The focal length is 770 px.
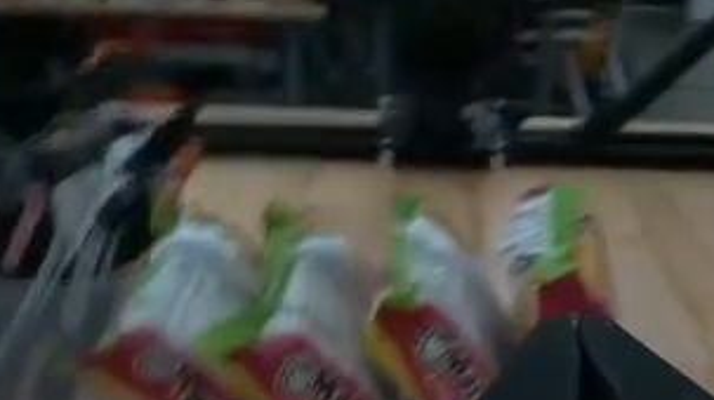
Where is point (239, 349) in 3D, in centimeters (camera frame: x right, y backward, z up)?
(-3.7, -26.4, -5.0)

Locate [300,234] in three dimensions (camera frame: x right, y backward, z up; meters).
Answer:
(-0.022, -0.340, -0.015)

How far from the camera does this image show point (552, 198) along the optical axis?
1.057ft

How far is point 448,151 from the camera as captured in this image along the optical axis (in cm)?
76.3

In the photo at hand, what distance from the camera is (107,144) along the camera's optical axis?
430 millimetres

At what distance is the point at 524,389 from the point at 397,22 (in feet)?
1.70

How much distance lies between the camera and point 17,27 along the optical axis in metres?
3.25

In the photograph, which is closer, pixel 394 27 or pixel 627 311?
pixel 627 311

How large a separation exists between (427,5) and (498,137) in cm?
24.7

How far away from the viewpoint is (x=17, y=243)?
390mm

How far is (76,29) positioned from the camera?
10.710 ft

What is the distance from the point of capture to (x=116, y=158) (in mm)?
408

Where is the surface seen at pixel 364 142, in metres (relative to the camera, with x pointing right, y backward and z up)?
(0.011, -0.802, 0.059)

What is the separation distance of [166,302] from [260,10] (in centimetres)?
301.7

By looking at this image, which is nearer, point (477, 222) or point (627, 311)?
point (627, 311)

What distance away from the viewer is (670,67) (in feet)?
2.43

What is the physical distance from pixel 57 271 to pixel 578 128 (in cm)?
55.9

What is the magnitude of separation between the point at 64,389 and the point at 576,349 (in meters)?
0.36

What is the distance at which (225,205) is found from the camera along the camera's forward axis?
2.218 feet

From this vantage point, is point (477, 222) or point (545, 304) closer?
point (545, 304)

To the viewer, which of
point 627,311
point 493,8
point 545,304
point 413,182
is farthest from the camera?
point 413,182

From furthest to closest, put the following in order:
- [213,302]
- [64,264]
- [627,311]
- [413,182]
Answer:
[413,182] → [627,311] → [64,264] → [213,302]

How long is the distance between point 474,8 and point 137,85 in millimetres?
2322
